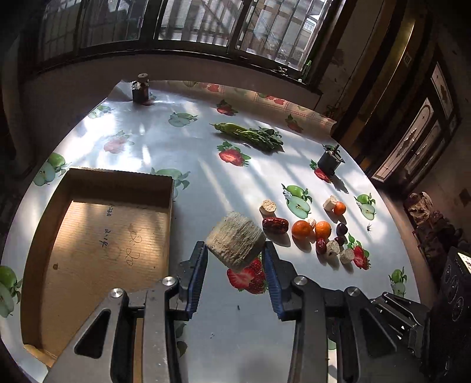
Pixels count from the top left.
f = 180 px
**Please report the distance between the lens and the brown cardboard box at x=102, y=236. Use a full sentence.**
The distance between the camera and the brown cardboard box at x=102, y=236 comes out to 202 mm.

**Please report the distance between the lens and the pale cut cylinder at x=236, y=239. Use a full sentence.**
The distance between the camera and the pale cut cylinder at x=236, y=239 comes out to 106 mm.

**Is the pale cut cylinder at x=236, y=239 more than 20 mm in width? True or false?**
true

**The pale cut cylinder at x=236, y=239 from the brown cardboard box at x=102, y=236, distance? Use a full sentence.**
The distance of the pale cut cylinder at x=236, y=239 from the brown cardboard box at x=102, y=236 is about 214 mm.

